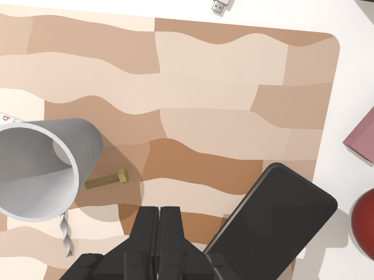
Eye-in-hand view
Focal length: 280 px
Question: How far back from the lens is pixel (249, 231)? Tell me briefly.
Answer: 25.8 centimetres from the camera.

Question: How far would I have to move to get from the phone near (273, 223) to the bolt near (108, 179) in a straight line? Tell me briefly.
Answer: ~15.4 centimetres

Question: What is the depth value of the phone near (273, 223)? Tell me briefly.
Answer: That's 25.5 centimetres.

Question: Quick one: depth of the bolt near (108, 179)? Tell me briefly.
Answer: About 24.8 centimetres.

